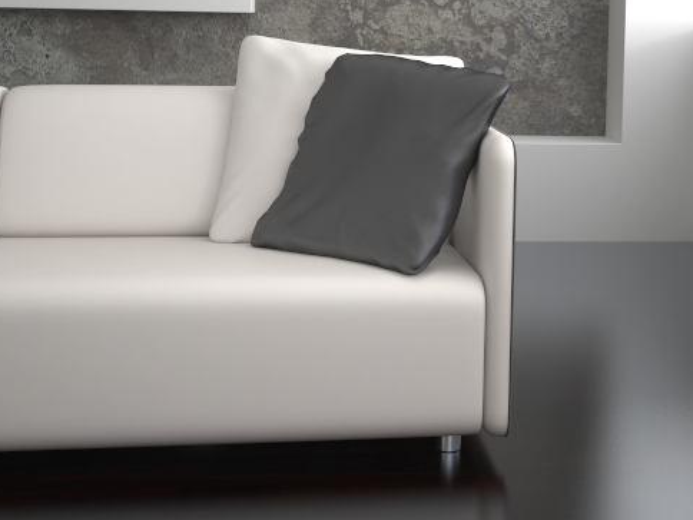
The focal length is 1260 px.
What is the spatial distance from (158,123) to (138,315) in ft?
2.30

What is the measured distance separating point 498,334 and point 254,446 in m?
0.58

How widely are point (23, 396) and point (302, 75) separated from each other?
3.19 feet

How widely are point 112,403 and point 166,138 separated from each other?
0.76 metres

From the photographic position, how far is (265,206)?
2.93 meters

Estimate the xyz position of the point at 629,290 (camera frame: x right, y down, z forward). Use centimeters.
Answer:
(93, 10, 413)

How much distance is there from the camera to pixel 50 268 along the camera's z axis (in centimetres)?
261

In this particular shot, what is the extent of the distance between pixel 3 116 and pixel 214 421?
0.98 meters

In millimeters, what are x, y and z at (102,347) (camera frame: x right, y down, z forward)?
(-457, 158, 2495)

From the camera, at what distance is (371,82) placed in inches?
111

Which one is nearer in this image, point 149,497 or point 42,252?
point 149,497

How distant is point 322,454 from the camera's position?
268 centimetres

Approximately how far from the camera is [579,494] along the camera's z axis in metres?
2.46

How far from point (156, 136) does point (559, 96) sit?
2484 millimetres

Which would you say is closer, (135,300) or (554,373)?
(135,300)

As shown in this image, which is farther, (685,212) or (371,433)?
(685,212)

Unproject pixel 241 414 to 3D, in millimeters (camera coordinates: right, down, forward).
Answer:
(-199, 292, 2540)

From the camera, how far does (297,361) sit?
253 centimetres

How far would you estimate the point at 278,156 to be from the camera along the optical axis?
294 centimetres

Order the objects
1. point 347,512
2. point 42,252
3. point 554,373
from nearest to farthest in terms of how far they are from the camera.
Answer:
point 347,512, point 42,252, point 554,373

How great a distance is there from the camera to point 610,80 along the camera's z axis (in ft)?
16.5

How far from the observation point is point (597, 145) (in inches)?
192

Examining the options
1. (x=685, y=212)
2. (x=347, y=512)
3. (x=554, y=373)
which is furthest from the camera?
(x=685, y=212)
